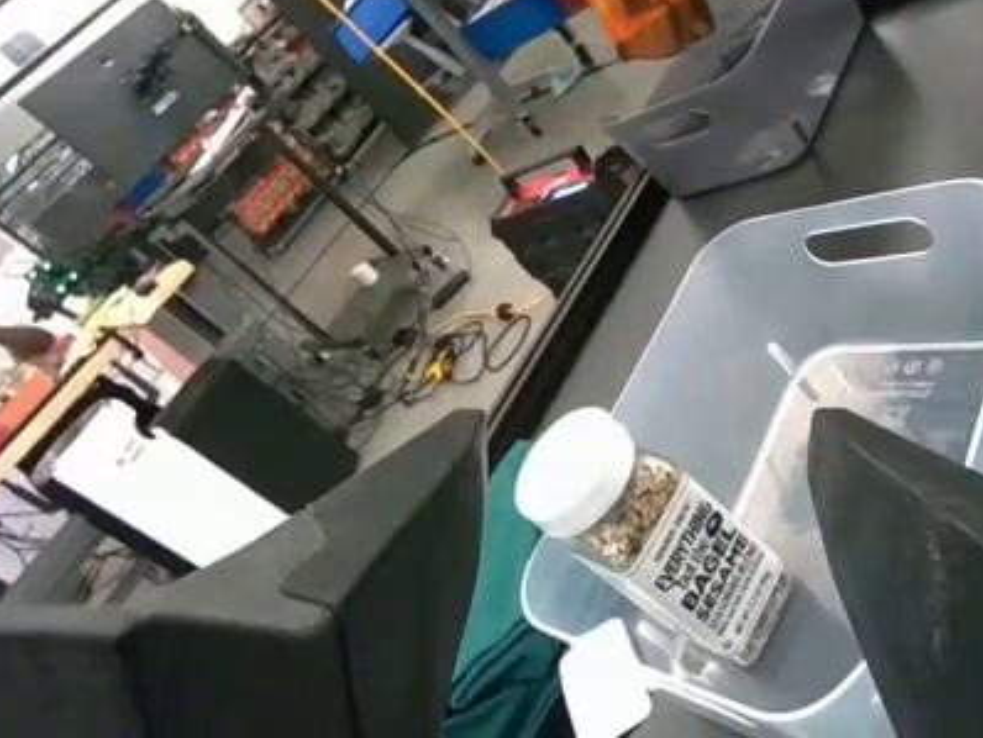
Ignore everything else; how wide is the white-lidded jar? Answer in centimetres. Round it.
=> Around 4cm.
The white-lidded jar length? Answer in centimetres. Round it.
=> Around 11cm.
